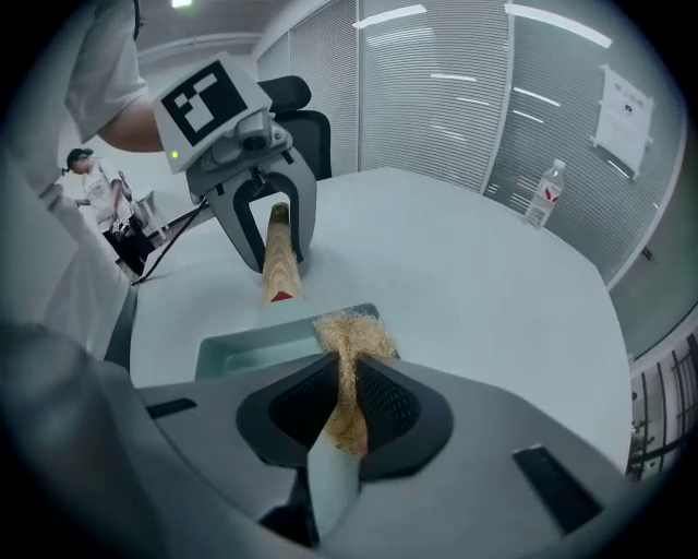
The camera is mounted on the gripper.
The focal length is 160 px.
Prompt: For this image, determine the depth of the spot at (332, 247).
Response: 0.247 meters.

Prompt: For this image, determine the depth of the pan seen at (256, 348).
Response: 0.131 meters.

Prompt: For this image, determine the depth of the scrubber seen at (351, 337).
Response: 0.111 meters.

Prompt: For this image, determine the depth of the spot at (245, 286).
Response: 0.190 meters.

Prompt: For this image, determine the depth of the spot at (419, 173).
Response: 1.024 meters.

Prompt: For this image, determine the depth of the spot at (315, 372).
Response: 0.080 meters.

